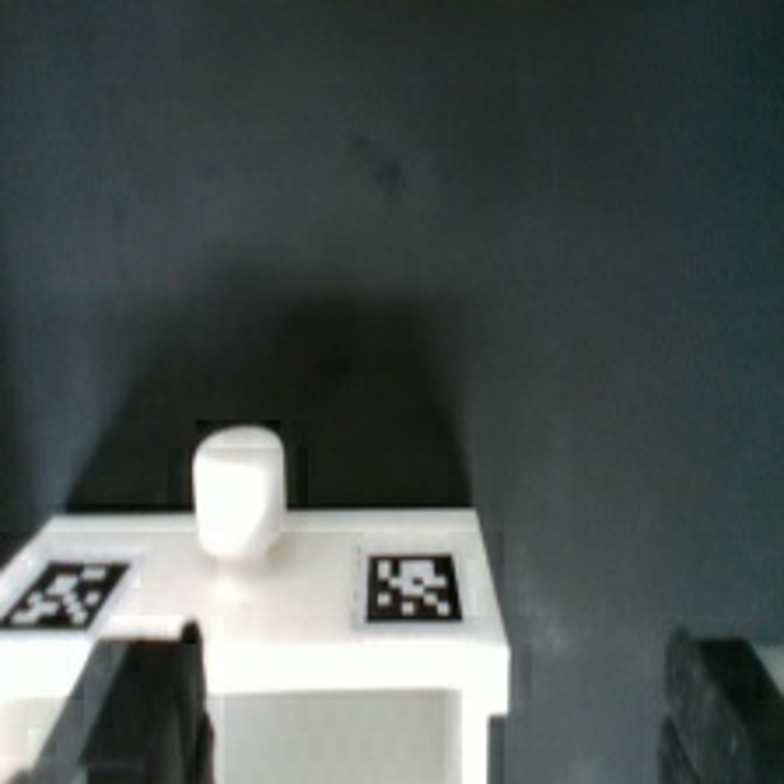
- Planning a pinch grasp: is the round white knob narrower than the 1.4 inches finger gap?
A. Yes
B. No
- A
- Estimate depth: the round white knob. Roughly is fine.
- 5 inches
